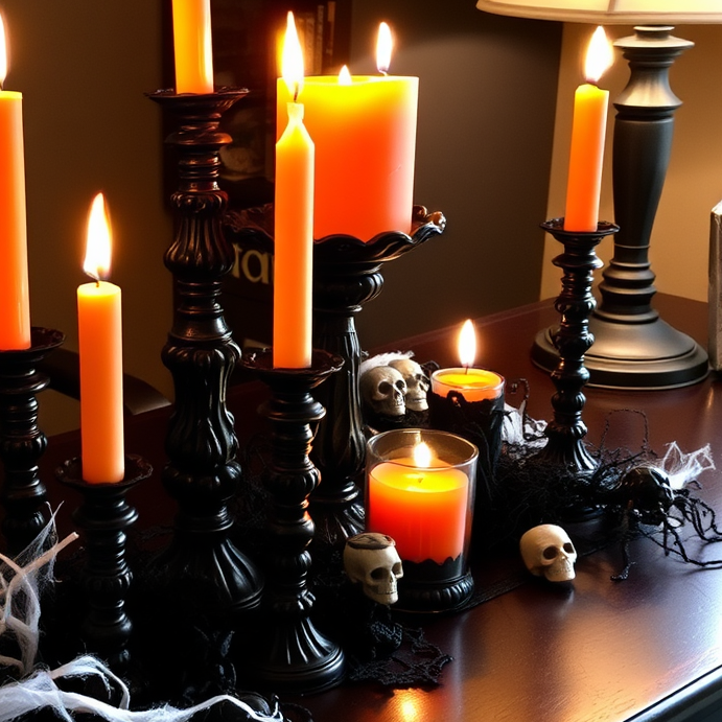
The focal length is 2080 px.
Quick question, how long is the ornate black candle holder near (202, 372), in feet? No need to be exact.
1 ft.
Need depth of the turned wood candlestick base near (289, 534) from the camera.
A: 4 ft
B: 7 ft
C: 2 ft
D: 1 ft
A
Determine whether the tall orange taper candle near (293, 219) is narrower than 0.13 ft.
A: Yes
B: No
A
